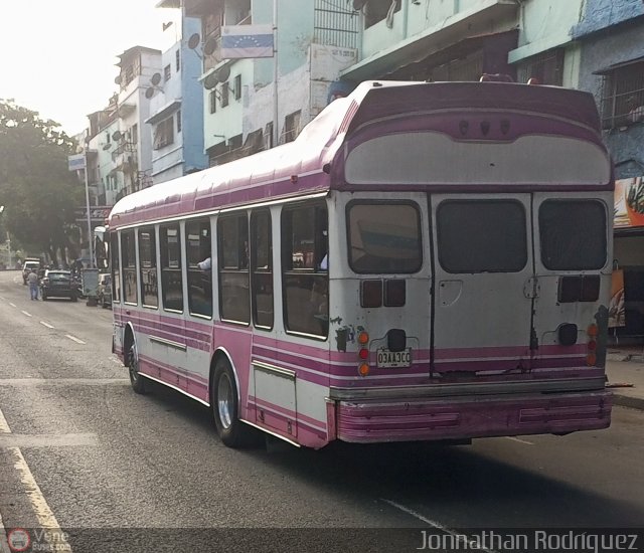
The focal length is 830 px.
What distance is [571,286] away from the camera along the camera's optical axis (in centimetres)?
646

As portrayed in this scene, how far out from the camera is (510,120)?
6340 millimetres

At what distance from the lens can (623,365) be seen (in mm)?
14188

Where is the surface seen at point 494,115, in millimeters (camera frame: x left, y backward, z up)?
(-1320, -6312, 1235)

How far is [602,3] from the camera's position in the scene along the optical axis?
1474 cm

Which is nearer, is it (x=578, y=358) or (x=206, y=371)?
(x=578, y=358)

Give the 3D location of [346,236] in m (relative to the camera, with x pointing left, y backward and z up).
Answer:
(-0.18, -6.01, 0.29)

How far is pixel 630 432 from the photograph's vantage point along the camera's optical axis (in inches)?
368

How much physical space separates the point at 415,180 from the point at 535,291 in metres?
1.29

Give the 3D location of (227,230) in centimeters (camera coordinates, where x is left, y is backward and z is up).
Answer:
(91, -799, 44)

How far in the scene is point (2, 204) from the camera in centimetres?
5838

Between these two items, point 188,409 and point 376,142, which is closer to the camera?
point 376,142

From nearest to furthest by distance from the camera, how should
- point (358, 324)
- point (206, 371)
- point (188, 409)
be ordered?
1. point (358, 324)
2. point (206, 371)
3. point (188, 409)

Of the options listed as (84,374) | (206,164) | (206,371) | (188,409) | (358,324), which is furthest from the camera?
(206,164)

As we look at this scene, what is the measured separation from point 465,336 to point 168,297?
4.76 m

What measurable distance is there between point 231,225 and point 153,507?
2.88 metres

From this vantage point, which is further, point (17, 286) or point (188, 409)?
point (17, 286)

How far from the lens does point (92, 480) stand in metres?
6.81

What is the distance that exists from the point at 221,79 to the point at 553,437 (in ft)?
84.6

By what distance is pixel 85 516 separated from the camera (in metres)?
5.82

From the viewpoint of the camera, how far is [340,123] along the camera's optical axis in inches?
244

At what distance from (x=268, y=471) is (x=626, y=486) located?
9.87 ft

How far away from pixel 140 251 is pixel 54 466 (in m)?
4.28
